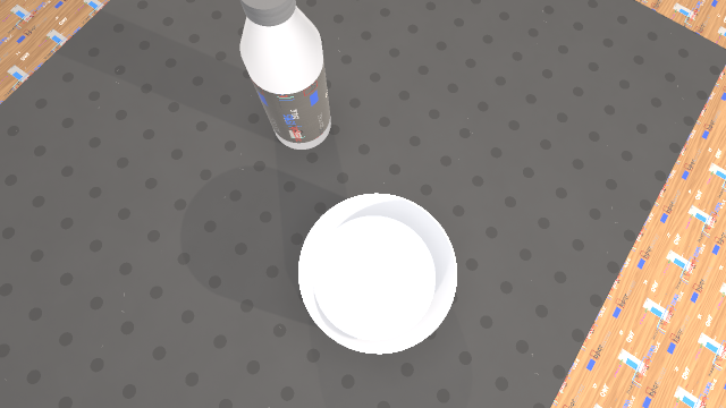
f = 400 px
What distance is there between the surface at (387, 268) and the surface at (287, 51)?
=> 184 mm
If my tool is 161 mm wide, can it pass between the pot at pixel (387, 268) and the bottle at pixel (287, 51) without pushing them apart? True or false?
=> false
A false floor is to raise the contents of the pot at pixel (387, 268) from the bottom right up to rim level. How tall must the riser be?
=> 52 mm
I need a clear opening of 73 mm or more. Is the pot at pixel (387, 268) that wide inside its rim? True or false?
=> true
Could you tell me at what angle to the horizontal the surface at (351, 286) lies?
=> 0°
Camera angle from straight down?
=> 15°
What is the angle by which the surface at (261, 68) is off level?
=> 67°
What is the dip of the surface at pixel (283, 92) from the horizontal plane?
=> 90°
